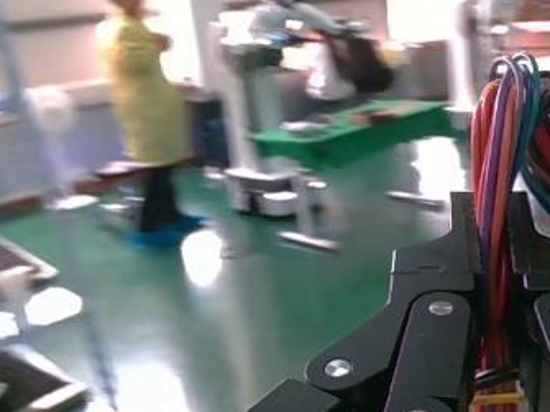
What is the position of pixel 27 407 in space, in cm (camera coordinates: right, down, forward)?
(-60.0, 50.8, 198.4)

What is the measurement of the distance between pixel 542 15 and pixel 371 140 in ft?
12.976

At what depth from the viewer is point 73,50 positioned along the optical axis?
17.636ft

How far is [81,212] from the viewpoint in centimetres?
567.0

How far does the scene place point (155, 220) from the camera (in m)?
4.725

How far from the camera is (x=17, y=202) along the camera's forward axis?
5519 mm

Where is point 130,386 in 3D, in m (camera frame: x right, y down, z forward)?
(-0.544, 0.717, 3.042)

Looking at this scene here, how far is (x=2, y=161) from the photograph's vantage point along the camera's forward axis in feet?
17.762

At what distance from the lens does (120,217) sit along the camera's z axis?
499.5 centimetres

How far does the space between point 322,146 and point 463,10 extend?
3074mm

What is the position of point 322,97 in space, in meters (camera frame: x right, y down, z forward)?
(0.461, -0.987, 6.598)

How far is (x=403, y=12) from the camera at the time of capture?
266.83 inches

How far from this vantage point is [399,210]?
14.819 feet

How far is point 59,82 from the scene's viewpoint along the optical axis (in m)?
5.381
